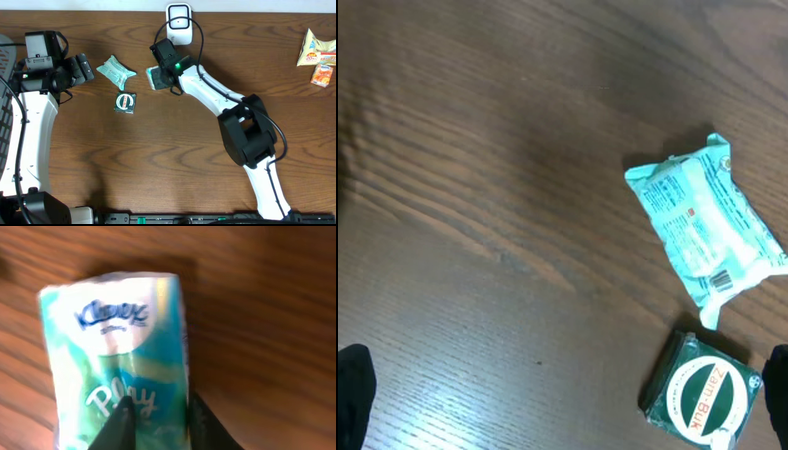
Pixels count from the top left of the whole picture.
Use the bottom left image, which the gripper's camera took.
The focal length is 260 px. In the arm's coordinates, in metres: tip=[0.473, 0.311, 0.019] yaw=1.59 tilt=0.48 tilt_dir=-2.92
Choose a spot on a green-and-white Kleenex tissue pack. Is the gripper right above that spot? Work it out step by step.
Green-and-white Kleenex tissue pack: pixel (114, 332)
Going straight down, the gripper lands at: (153, 416)
Error right in the picture ≈ -0.013 m
Error up in the picture ≈ 0.031 m
Picture right, in the arm's axes = (cos(yaw), sin(yaw)) = (cos(1.59), sin(1.59)) = (-0.019, 1.000)
Picture up, in the arm's axes = (-sin(yaw), cos(yaw)) = (-1.000, -0.019)
Move = error right × picture right + error up × picture up = -0.013 × (-0.019, 1.000) + 0.031 × (-1.000, -0.019) = (-0.031, -0.014) m
Goal = tip + move = (0.473, 0.311) + (-0.031, -0.014) = (0.442, 0.297) m
Distance to move = √((-0.031)² + (-0.014)²) = 0.034 m
Lined up (within 0.02 m)? 0.034 ≥ 0.02, so no
